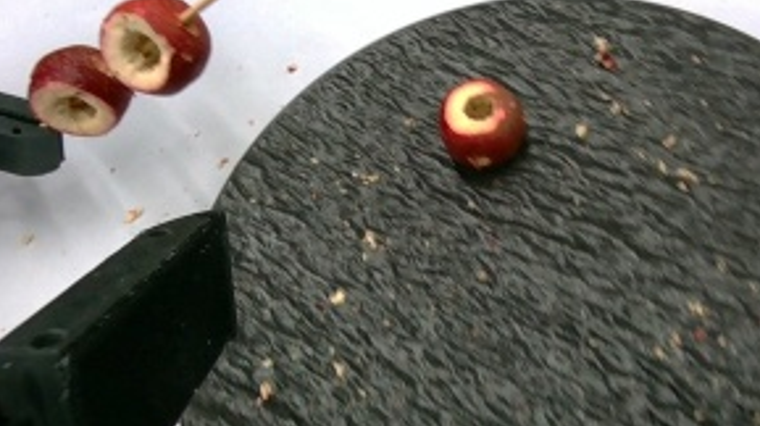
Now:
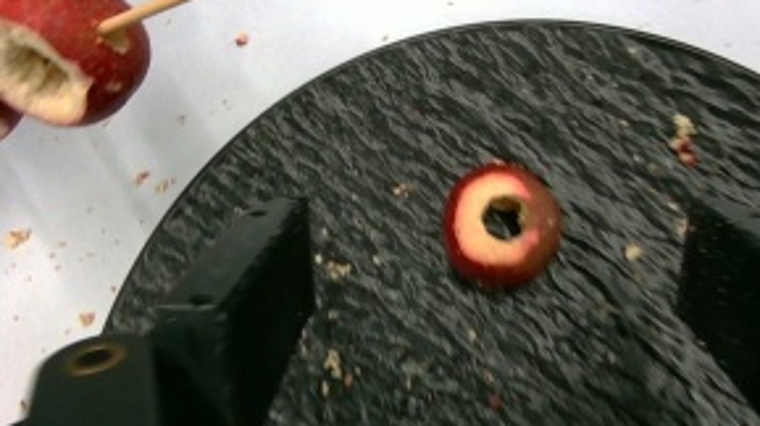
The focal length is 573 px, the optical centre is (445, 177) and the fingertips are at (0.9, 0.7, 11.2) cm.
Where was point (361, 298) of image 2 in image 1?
[385, 197]
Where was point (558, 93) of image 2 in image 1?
[513, 43]
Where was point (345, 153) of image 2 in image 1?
[363, 108]
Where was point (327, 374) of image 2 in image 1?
[364, 247]
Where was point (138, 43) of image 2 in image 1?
[203, 32]
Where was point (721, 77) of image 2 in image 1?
[622, 9]
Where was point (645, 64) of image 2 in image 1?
[568, 13]
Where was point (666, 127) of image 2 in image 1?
[590, 48]
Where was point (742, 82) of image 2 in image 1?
[637, 9]
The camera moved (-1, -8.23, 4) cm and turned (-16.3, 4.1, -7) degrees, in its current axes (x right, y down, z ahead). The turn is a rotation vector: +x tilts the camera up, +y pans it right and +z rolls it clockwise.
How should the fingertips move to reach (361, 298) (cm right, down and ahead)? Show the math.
Same point in image 1: (385, 197)
Lens distortion: small
Without the rotation = (385, 197) rotated by (16.3, -4.1, 7) degrees = (348, 20)
Parallax in y = 20 − 298 = -278 px
Pixels from centre = 20 − 177 = -157 px
Depth = (focal length × move down − pixels from centre × move ahead) / parallax = (573 × (-8.23) − (-157) × 4) / (-278) = (-4715.79 − (-628)) / (-278) = -4087.79 / (-278) = 14.7 cm
Right of the camera = (x − centre x) × depth / focal length = (361 − 445) × 14.7 / 573 = -2.2 cm
Down from the camera = (y − centre y) × depth / focal length = (298 − 177) × 14.7 / 573 = 3.1 cm
From the fingertips = (right, down, depth) − fingertips = (-2.2, 3.1, 14.7) − (0.9, 0.7, 11.2) = (-3.1, 2.4, 3.5) cm
If I closed now, would that point be between the fingertips? no
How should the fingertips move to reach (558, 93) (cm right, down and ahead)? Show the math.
Same point in image 1: (513, 43)
Lens distortion: small
Without the rotation = (513, 43) rotated by (16.3, -4.1, 7) degrees = (505, -136)
Parallax in y = -136 − 93 = -229 px
Pixels from centre = -136 − 177 = -313 px
Depth = (focal length × move down − pixels from centre × move ahead) / parallax = (573 × (-8.23) − (-313) × 4) / (-229) = (-4715.79 − (-1252)) / (-229) = -3463.79 / (-229) = 15.1 cm
Right of the camera = (x − centre x) × depth / focal length = (558 − 445) × 15.1 / 573 = 3.0 cm
Down from the camera = (y − centre y) × depth / focal length = (93 − 177) × 15.1 / 573 = -2.2 cm
From the fingertips = (right, down, depth) − fingertips = (3.0, -2.2, 15.1) − (0.9, 0.7, 11.2) = (2.1, -2.9, 3.9) cm
If I closed now, would that point be between the fingertips? no
